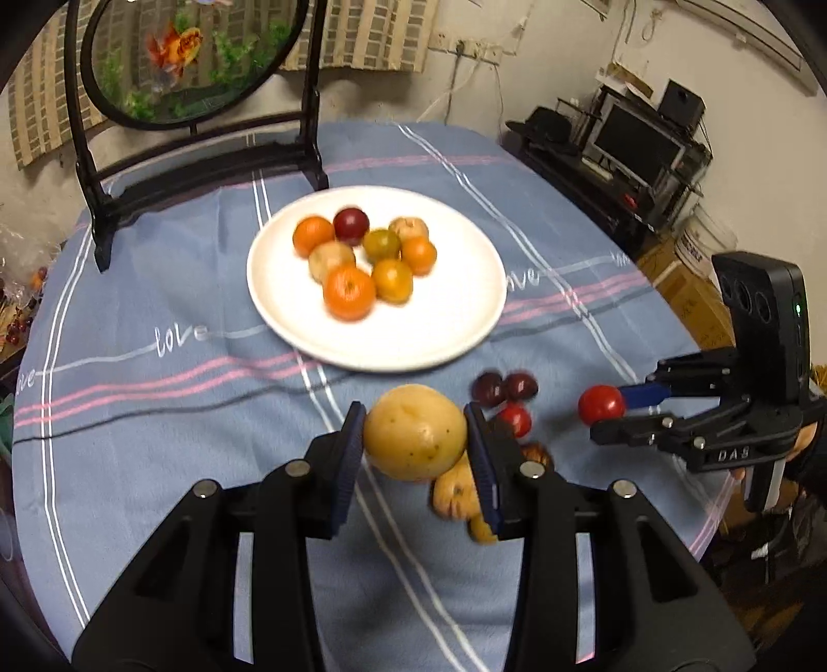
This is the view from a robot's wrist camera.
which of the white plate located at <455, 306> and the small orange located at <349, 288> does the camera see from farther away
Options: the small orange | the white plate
the white plate
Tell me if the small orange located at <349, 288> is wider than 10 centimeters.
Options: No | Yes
No
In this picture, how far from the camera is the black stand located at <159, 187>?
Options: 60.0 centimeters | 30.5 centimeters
30.5 centimeters
